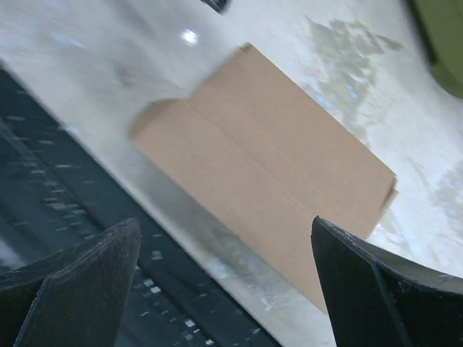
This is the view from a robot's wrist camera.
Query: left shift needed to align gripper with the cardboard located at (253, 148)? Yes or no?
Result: no
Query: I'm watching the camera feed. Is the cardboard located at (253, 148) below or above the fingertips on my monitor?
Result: above
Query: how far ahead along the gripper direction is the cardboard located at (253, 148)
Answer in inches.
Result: around 3.2 in
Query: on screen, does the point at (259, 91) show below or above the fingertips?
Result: above
